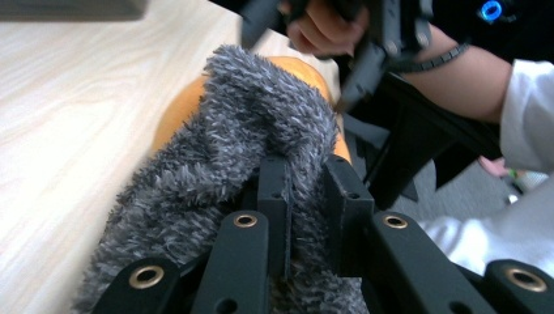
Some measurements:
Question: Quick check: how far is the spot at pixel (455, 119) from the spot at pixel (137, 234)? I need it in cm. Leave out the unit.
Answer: 43.8

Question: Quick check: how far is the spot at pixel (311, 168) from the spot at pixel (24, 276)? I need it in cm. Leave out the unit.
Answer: 16.1

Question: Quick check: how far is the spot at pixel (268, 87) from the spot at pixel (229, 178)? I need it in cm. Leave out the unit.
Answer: 3.0

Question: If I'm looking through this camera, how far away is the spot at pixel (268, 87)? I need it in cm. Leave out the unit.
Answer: 8.6

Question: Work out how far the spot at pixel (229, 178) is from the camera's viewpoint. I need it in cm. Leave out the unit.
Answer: 8.1

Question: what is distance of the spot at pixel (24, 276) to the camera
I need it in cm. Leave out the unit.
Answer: 14.2

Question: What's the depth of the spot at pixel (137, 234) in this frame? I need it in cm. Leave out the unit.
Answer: 8.2

